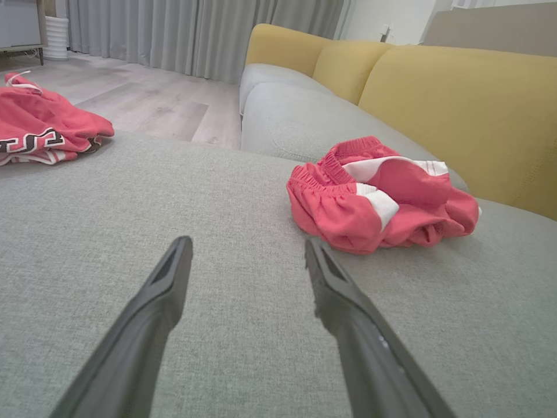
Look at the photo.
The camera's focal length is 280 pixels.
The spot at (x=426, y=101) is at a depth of 1102 millimeters.
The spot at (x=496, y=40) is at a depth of 1243 millimeters.
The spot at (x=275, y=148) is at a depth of 685 millimeters.
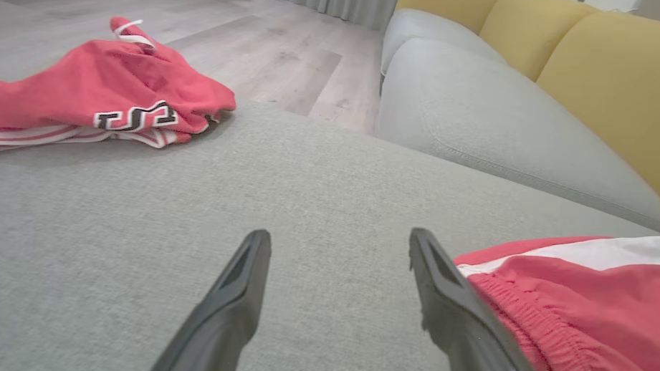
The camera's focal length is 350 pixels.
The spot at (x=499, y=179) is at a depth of 448 millimeters.
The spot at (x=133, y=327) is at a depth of 176 millimeters.
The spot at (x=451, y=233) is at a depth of 298 millimeters.
